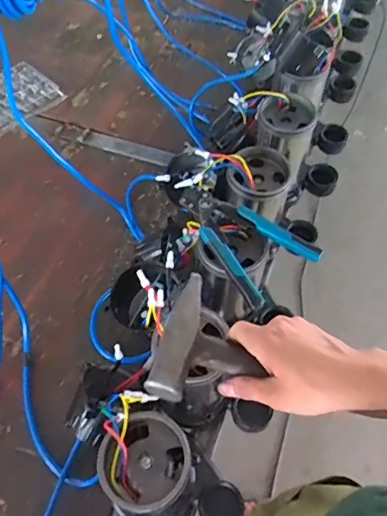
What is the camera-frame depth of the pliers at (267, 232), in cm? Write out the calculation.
Edge pixels: (179, 194), (268, 302)
Real span parallel to the image plane ~ 17.6 cm
Span in pixels = sqrt((268 - 179)**2 + (302 - 194)**2) = 140 px
Focal length ~ 460 px
Depth = focal length * real span / span in pixels = 460 * 17.6 / 140 = 57.8 cm
